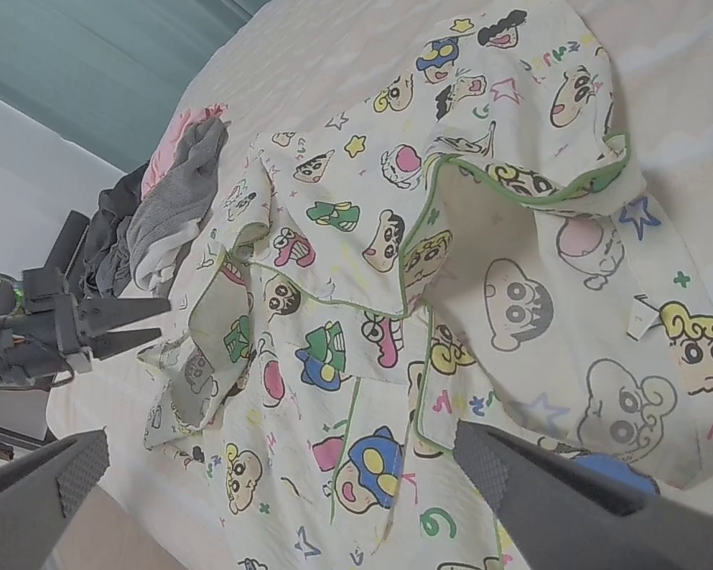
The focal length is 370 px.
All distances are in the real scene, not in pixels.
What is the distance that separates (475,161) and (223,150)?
59.9 cm

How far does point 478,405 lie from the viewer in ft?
0.599

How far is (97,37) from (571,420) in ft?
7.416

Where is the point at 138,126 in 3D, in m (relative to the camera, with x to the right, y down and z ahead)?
(-1.355, -1.006, 1.957)

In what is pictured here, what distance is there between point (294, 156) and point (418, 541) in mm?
375

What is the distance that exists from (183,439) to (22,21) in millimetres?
2340

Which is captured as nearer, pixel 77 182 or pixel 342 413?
pixel 342 413

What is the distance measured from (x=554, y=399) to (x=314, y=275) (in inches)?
7.83

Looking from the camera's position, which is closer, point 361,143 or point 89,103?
point 361,143

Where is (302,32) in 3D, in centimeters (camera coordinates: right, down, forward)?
(-8.7, -49.2, 62.8)

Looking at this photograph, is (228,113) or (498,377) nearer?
(498,377)

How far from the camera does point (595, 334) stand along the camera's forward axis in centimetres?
15.9

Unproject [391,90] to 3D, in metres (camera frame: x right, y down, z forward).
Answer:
(0.039, -0.180, 0.327)

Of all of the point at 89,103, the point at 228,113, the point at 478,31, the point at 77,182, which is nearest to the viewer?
the point at 478,31

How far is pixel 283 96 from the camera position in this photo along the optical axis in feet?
1.757

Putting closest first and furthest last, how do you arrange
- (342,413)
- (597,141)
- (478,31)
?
(597,141) → (342,413) → (478,31)

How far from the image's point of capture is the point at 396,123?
0.324 metres

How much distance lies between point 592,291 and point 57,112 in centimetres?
281.0

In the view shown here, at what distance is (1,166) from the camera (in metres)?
1.596

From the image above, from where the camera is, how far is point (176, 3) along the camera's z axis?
1.252m

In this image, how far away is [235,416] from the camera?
284mm

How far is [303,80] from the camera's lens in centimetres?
50.6

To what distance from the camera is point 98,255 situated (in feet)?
2.376
